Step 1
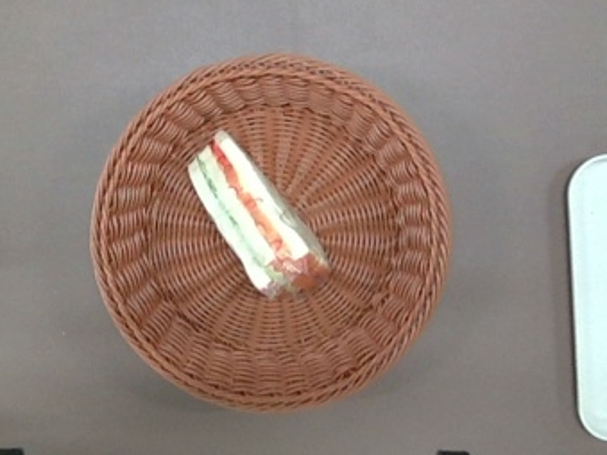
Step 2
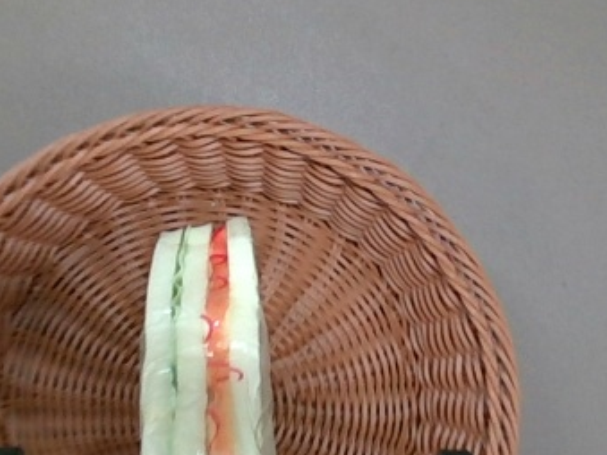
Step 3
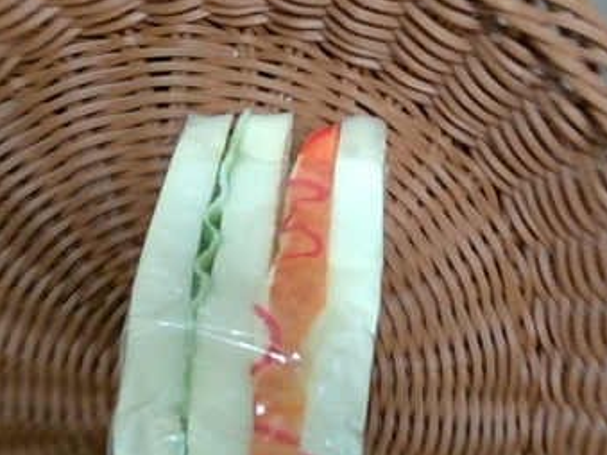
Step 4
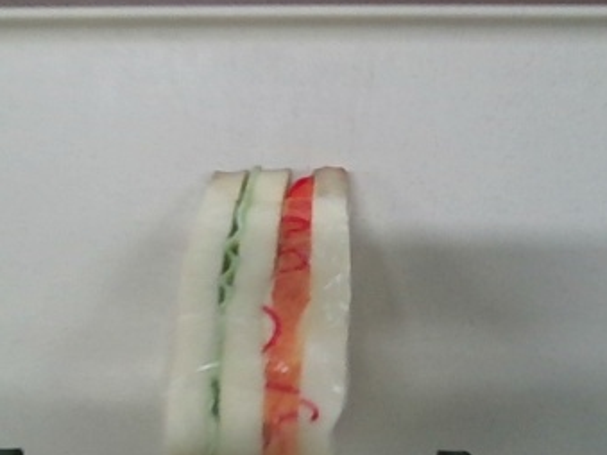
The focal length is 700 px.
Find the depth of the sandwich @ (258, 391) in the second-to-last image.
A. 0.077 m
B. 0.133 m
B
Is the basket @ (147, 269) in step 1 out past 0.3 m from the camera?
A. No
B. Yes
B
